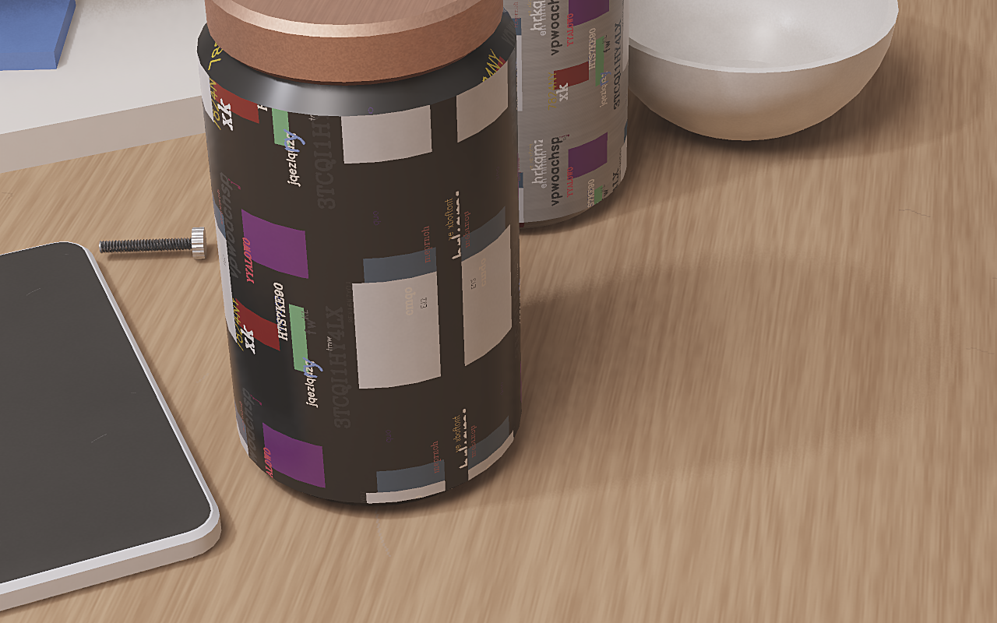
> For this image, determine the depth of the bolt at column 160, row 244.
64.7 cm.
> For this image, determine the depth of pixel column 748, row 71.
65.9 cm.
> For this image, determine the depth of pixel column 97, row 397.
58.1 cm.
> For this image, determine the depth of the bowl at column 755, row 46.
73.9 cm.
> For this image, determine the depth of pixel column 519, row 79.
62.5 cm.
> For this image, determine the depth of pixel column 206, row 174.
69.1 cm.
